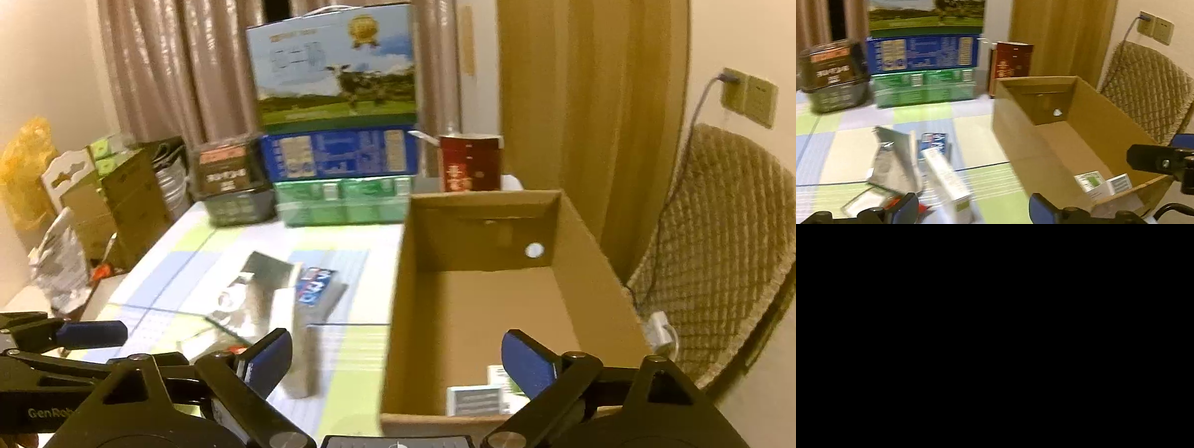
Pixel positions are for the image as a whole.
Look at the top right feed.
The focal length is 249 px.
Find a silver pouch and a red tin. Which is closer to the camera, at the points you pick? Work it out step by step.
Silver pouch: at (891, 155), depth ≈ 38.2 cm
Red tin: at (1010, 63), depth ≈ 58.8 cm
Depths: 38.2 < 58.8
Closer: silver pouch
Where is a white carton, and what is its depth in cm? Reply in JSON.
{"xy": [950, 181], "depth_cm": 33.4}
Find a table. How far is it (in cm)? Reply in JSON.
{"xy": [814, 139], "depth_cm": 47.5}
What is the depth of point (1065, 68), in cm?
99.7
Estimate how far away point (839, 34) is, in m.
1.216
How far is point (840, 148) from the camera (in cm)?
46.0
